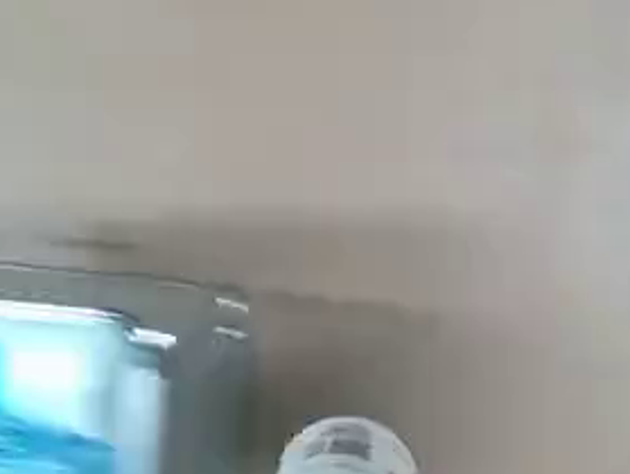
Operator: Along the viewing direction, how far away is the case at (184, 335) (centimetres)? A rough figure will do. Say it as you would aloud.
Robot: thirty-seven centimetres
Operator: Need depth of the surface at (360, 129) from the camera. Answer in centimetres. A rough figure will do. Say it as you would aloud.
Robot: thirty-nine centimetres
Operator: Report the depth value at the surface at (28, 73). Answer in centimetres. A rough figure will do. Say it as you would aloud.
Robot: forty-one centimetres
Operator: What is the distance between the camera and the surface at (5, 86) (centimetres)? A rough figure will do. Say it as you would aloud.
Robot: forty-one centimetres
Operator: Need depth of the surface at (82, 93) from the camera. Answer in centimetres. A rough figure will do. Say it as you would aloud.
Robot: forty-one centimetres
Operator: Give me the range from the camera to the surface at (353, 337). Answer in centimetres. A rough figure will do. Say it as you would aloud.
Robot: thirty-nine centimetres
